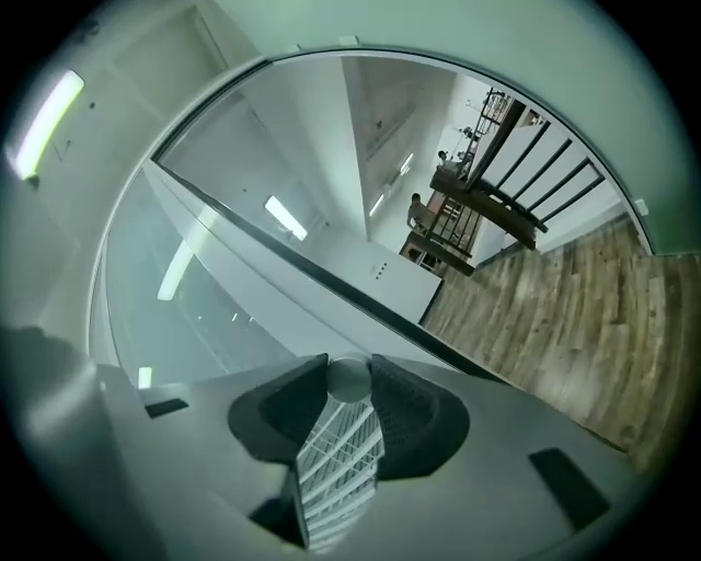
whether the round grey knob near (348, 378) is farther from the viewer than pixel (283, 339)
No
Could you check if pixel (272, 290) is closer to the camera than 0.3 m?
Yes
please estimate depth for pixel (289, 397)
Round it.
7 cm
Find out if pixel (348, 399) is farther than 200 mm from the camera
No
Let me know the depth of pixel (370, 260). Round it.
358 cm
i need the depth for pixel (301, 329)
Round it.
14 cm
